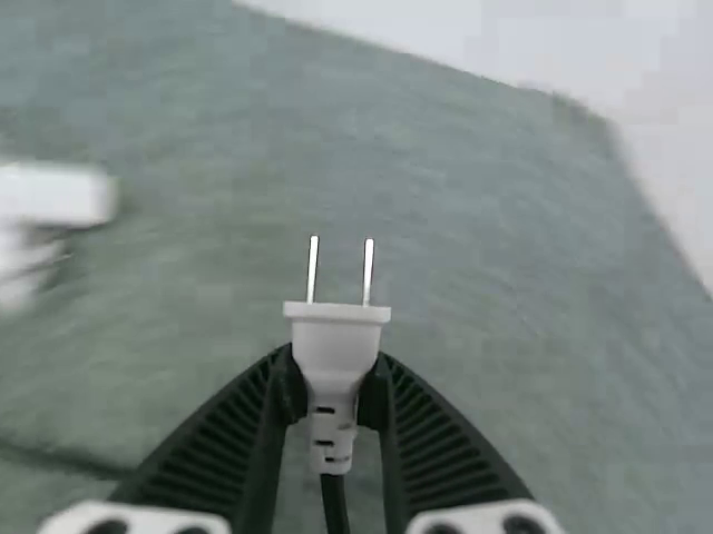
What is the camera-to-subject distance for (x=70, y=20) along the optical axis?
0.322 meters

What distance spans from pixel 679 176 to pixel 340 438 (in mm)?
542

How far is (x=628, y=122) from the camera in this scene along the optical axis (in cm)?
57.0

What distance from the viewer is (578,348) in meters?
0.335

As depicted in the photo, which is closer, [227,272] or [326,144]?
[227,272]

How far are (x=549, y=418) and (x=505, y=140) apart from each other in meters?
0.261

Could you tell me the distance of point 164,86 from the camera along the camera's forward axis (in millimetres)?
321

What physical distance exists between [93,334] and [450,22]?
1.430 feet

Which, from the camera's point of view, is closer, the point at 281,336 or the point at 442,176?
the point at 281,336

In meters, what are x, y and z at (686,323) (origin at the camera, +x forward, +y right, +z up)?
(0.403, 0.256, -0.045)

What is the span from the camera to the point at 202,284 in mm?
250

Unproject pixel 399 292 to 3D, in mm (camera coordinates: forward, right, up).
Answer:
(300, 19, -15)

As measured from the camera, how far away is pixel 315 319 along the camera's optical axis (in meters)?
0.115

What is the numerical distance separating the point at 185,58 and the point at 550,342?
12.22 inches

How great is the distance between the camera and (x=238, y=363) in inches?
9.23

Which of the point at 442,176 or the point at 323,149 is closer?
the point at 323,149

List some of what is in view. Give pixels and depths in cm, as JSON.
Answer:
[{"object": "white plug", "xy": [335, 325], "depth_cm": 11.5}]

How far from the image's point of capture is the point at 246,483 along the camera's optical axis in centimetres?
8.2
